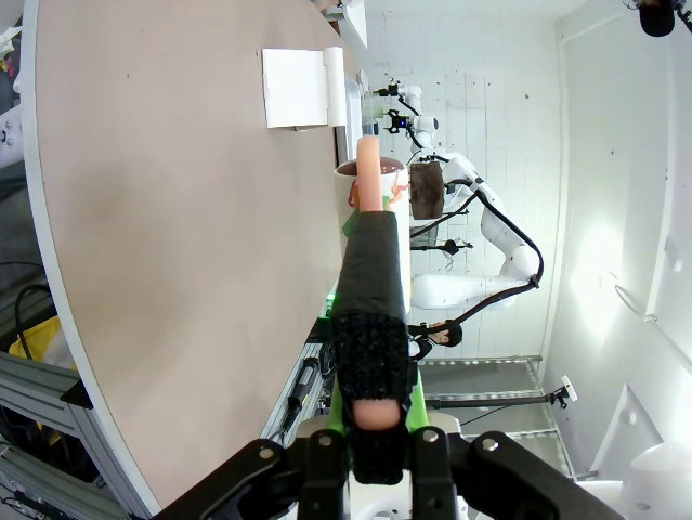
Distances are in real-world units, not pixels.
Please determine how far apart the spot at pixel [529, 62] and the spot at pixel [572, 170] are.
117.3 cm.
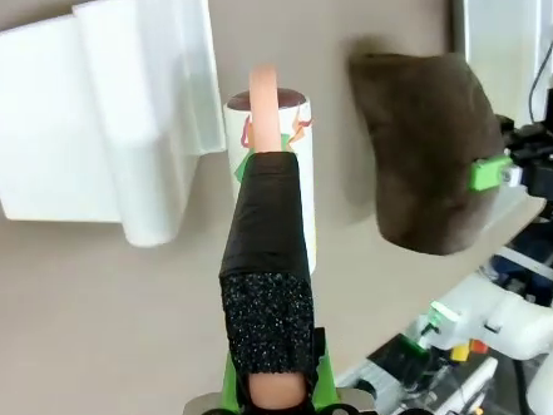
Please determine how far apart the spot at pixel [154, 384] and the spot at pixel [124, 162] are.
23.6 cm.
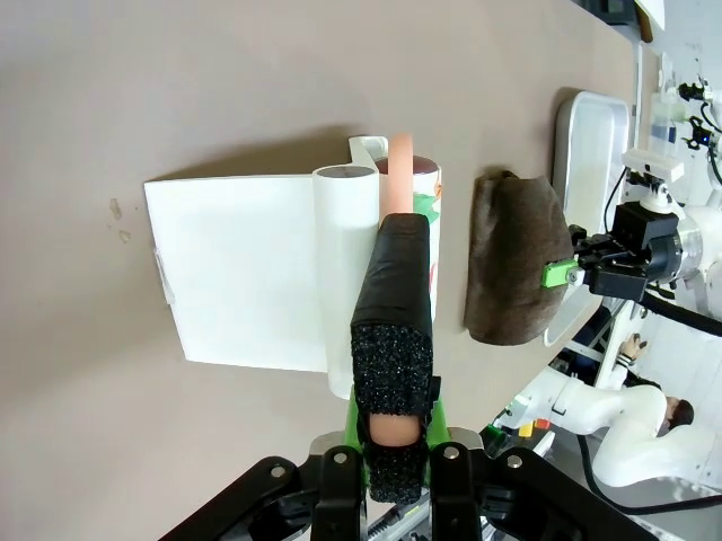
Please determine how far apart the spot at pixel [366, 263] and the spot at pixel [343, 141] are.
11.3 cm.
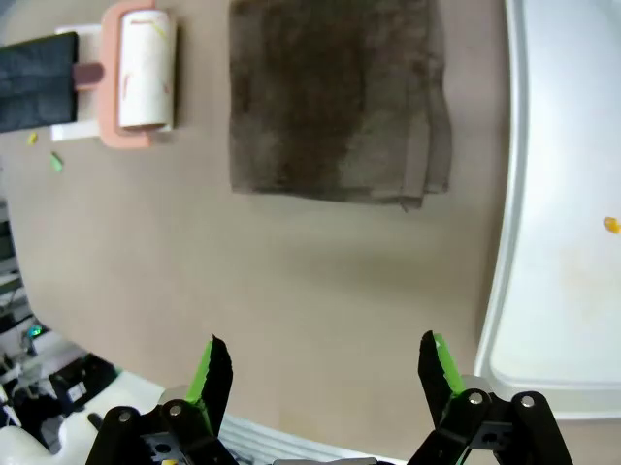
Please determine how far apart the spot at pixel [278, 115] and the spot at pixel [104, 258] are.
29.8 cm.
